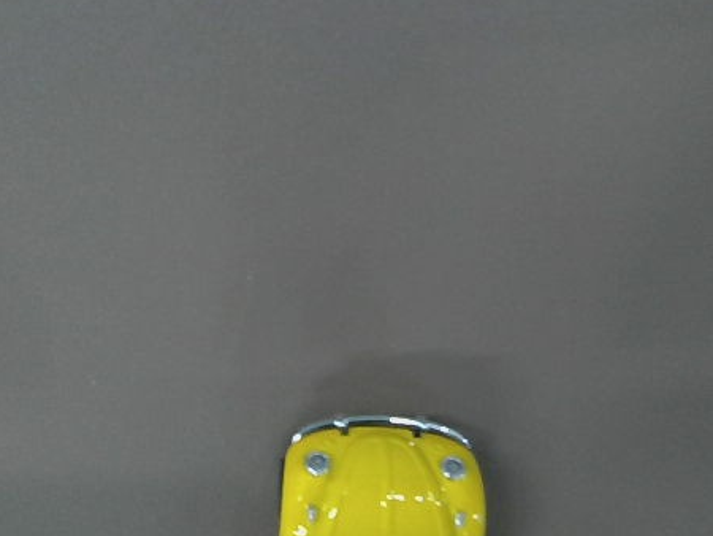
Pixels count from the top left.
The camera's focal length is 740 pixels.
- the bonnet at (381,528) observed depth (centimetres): 16.8
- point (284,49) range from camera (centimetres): 17.3
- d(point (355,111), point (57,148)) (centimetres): 7.2
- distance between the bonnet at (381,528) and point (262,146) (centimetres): 9.3
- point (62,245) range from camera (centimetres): 17.4
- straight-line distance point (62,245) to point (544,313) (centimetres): 12.1
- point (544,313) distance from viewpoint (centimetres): 19.2
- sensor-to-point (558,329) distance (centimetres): 19.3
